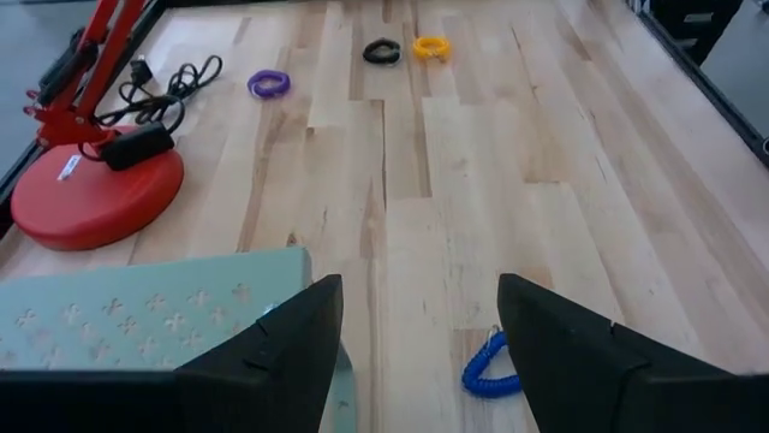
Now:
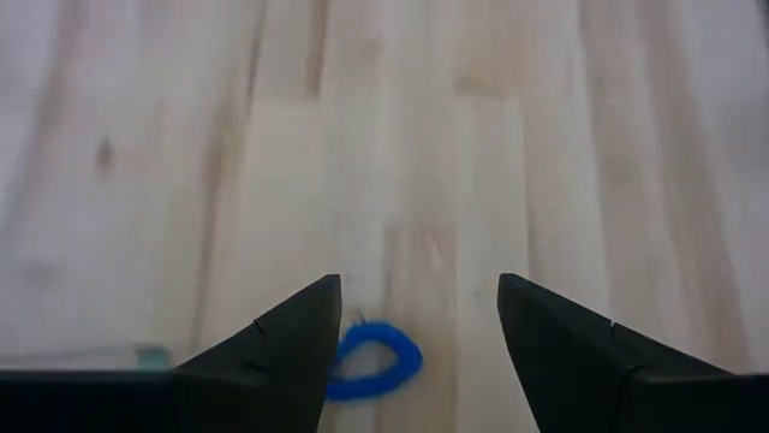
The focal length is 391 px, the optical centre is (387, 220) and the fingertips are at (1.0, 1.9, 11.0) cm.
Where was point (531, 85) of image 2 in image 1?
[574, 173]
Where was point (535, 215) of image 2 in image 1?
[605, 254]
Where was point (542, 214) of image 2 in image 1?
[610, 253]
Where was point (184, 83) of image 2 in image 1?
[339, 195]
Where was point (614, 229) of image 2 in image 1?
[669, 259]
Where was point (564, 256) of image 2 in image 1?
[637, 281]
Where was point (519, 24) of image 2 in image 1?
[554, 138]
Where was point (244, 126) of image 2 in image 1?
[384, 217]
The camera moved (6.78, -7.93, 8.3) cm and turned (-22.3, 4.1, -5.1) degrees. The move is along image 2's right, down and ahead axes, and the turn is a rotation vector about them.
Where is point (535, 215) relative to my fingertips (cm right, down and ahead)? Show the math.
Match in image 1: (605, 254)
Lens distortion: small
Without the rotation = (605, 254) rotated by (22.3, -4.1, 5.1) degrees = (579, 118)
Disparity in y = 118 - 215 = -97 px
Pixels from centre = 118 - 220 = -102 px
Depth = (focal length × move down - pixels from centre × move ahead) / disparity = (391 × (-7.93) - (-102) × 8.3) / (-97) = (-3100.63 - (-846.6)) / (-97) = -2254.03 / (-97) = 23.2 cm
Right of the camera = (x - centre x) × depth / focal length = (535 - 387) × 23.2 / 391 = 8.8 cm
Down from the camera = (y - centre y) × depth / focal length = (215 - 220) × 23.2 / 391 = -0.3 cm
Offset = (right, down, depth) - fingertips = (8.8, -0.3, 23.2) - (1.0, 1.9, 11.0) = (7.8, -2.2, 12.2) cm
Between the fingers? no
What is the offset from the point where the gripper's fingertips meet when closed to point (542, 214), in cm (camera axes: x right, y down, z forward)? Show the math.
Match in image 1: (610, 253)
Lens distortion: small
Without the rotation = (610, 253) rotated by (22.3, -4.1, 5.1) degrees = (584, 118)
Disparity in y = 118 - 214 = -96 px
Pixels from centre = 118 - 220 = -102 px
Depth = (focal length × move down - pixels from centre × move ahead) / disparity = (391 × (-7.93) - (-102) × 8.3) / (-96) = (-3100.63 - (-846.6)) / (-96) = -2254.03 / (-96) = 23.5 cm
Right of the camera = (x - centre x) × depth / focal length = (542 - 387) × 23.5 / 391 = 9.3 cm
Down from the camera = (y - centre y) × depth / focal length = (214 - 220) × 23.5 / 391 = -0.4 cm
Offset = (right, down, depth) - fingertips = (9.3, -0.4, 23.5) - (1.0, 1.9, 11.0) = (8.3, -2.3, 12.5) cm
Between the fingers? no
